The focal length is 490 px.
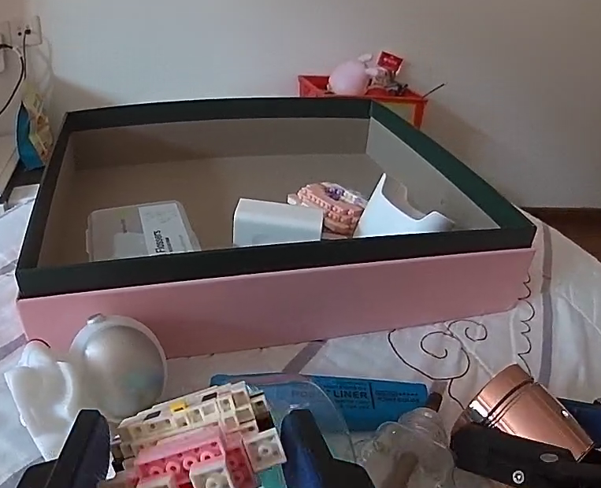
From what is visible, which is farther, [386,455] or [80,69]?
[80,69]

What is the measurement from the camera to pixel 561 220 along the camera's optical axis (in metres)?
2.10

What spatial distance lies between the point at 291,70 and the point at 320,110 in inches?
41.18

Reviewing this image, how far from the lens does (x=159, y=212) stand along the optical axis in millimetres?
273

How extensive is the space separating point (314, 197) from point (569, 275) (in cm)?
20.6

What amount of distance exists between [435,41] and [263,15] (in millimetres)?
590

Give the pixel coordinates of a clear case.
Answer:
(143,233)

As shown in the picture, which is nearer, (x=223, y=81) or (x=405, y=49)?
(x=223, y=81)

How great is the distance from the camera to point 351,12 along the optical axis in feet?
4.48

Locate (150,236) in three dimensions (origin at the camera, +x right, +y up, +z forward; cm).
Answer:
(-8.0, 0.5, 25.2)

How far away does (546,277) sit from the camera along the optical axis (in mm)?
327

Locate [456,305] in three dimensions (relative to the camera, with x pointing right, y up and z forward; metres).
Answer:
(0.092, -0.033, 0.271)

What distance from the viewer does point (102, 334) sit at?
181mm

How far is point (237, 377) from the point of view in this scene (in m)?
0.21

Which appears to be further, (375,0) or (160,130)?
(375,0)

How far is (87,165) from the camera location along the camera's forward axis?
383mm

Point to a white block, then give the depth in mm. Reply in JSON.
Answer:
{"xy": [269, 221], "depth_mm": 266}

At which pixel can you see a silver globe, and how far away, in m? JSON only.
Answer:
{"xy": [120, 363], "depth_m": 0.179}

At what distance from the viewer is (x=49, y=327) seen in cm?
19.5

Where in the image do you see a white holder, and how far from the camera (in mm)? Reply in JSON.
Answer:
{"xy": [399, 213], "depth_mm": 270}

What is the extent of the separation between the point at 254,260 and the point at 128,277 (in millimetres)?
55
